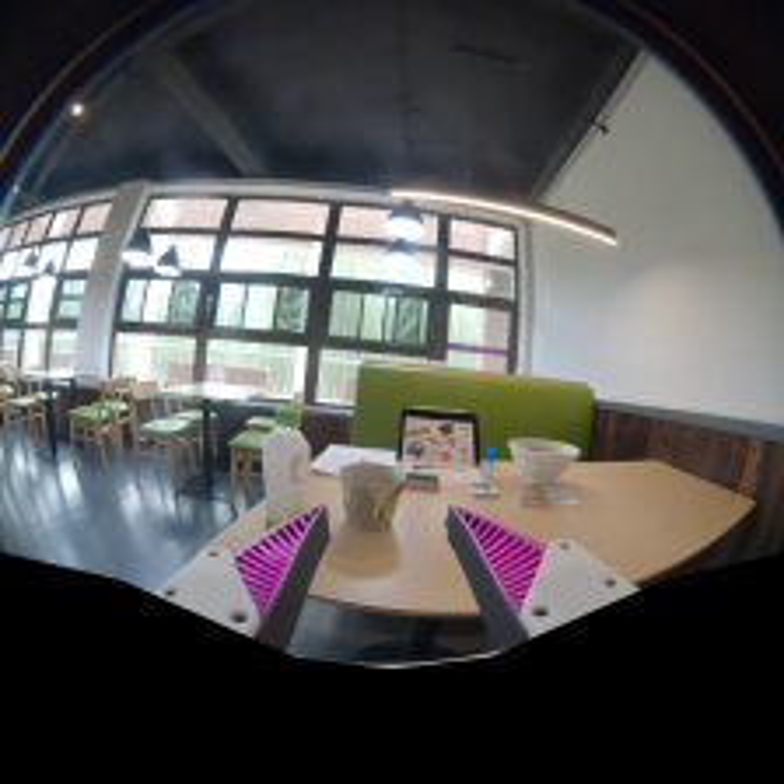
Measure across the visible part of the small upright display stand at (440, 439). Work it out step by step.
Real size ≈ 23.9 cm
Endpoints: (400, 439), (477, 439)
Size in the image = 477 − 400 = 77 px
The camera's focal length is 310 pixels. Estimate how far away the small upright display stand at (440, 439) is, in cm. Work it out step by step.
Distance from the camera = focal length × real size / size in the image = 310 × 23.9 / 77 = 96.2 cm
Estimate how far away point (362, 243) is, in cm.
329.4
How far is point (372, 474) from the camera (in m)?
0.518
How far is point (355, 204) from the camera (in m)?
3.242
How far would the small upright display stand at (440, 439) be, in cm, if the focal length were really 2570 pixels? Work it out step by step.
Distance from the camera = focal length × real size / size in the image = 2570 × 23.9 / 77 = 797.7 cm
